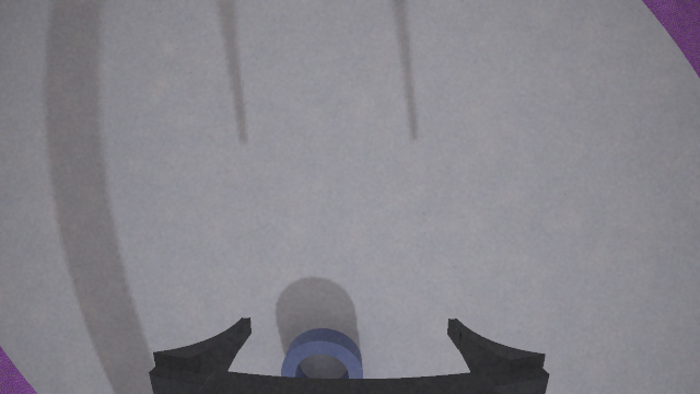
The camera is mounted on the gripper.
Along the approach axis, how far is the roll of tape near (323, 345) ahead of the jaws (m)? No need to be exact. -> 0.03 m
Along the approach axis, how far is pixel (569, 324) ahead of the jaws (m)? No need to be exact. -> 0.05 m
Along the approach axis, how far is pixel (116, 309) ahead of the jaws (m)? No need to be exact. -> 0.05 m
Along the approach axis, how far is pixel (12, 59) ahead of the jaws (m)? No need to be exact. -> 0.05 m
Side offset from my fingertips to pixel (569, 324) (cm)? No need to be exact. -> right 16 cm
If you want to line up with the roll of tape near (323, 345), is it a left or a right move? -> left
